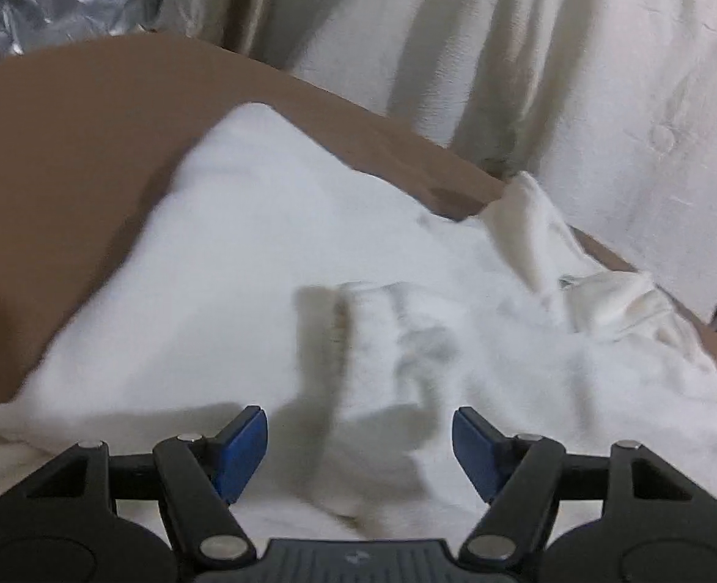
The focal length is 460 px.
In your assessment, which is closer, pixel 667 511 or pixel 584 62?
pixel 667 511

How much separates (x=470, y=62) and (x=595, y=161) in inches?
8.21

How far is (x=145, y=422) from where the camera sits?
5.78 inches

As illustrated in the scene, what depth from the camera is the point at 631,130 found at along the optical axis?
1.681ft

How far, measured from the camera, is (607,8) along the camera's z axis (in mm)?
439

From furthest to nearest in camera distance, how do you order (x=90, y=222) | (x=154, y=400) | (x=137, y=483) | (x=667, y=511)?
(x=90, y=222) → (x=154, y=400) → (x=137, y=483) → (x=667, y=511)

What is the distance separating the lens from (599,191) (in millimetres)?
547

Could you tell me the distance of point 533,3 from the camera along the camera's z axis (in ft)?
1.53

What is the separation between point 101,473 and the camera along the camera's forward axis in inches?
3.03

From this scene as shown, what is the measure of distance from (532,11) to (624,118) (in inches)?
7.27

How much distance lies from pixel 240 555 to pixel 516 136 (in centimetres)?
56.6

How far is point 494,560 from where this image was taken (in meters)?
0.06

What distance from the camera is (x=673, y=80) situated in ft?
1.57

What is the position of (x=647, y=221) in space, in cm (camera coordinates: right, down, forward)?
(41.6, -11.0, 56.4)

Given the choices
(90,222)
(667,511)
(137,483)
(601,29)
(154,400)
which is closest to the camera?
(667,511)

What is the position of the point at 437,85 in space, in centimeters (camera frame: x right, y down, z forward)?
(10.7, -28.3, 57.8)

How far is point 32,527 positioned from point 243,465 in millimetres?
64

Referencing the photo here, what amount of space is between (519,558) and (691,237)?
0.72 m

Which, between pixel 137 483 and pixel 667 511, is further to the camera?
pixel 137 483

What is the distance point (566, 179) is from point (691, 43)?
1.039ft

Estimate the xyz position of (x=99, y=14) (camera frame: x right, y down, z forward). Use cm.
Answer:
(-47.1, -52.7, 63.2)

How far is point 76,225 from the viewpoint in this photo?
22.4cm

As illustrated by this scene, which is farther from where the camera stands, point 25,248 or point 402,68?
point 402,68
